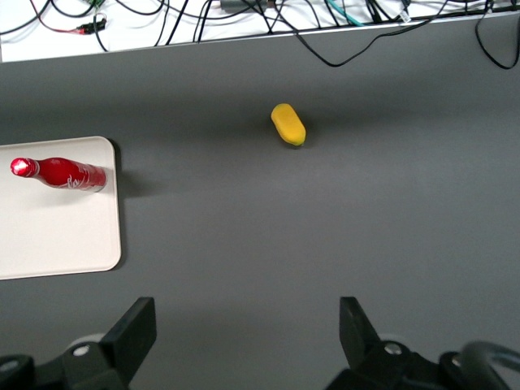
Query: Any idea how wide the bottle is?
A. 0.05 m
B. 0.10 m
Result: A.
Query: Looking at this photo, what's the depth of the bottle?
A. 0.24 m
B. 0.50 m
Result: B.
